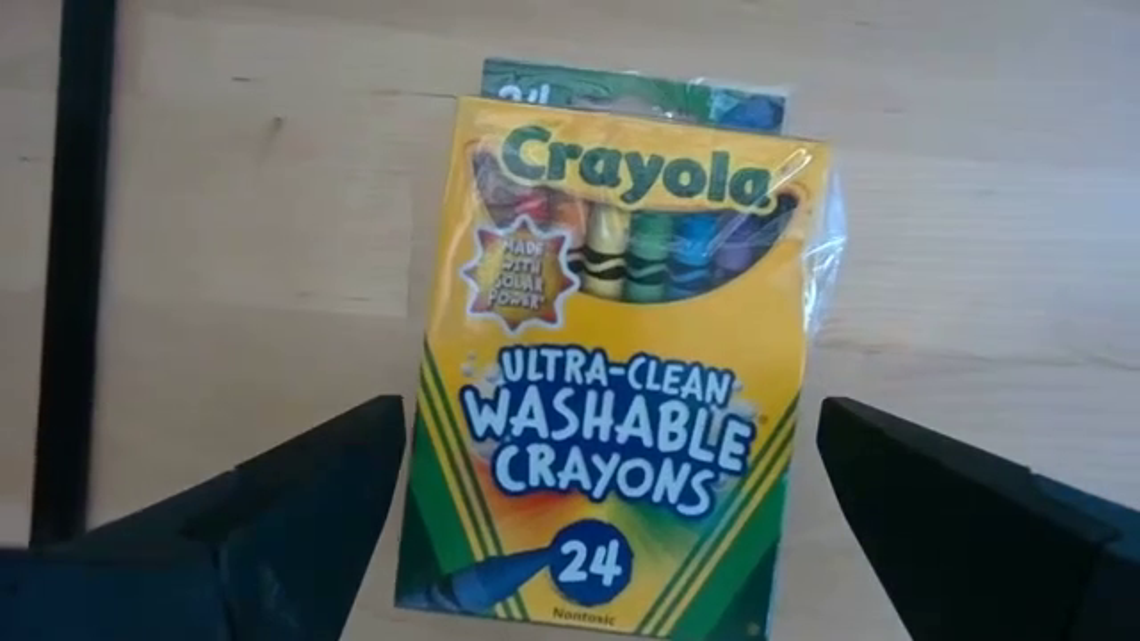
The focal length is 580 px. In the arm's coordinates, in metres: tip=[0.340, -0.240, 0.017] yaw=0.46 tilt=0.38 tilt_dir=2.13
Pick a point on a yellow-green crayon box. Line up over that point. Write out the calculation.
Yellow-green crayon box: at (615, 365)
Where the gripper would land: (617, 417)
Gap right in the picture ≈ 0.000 m
Gap up in the picture ≈ 0.010 m
Picture right, in the arm's axes = (cos(yaw), sin(yaw)) = (cos(0.46), sin(0.46)) = (0.896, 0.444)
Picture up, in the arm's axes = (-sin(yaw), cos(yaw)) = (-0.444, 0.896)
Move = gap right × picture right + gap up × picture up = 0.000 × (0.896, 0.444) + 0.010 × (-0.444, 0.896) = (-0.004, 0.009) m
New position = tip + move = (0.340, -0.240) + (-0.004, 0.009) = (0.336, -0.231) m
Length of the move = √((-0.004)² + 0.009²) = 0.010 m
Lined up before moving (within 0.02 m)? 0.010 < 0.02, so yes
